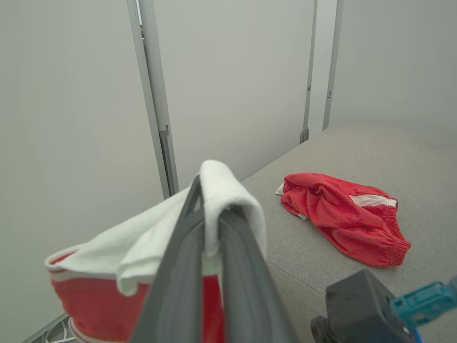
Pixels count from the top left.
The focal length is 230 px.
Could you estimate how far the red garment is from the camera?

~410 mm

Checking: how far is the red garment from the seat?

~435 mm

What's the real length of the red garment, longest dimension?

~256 mm

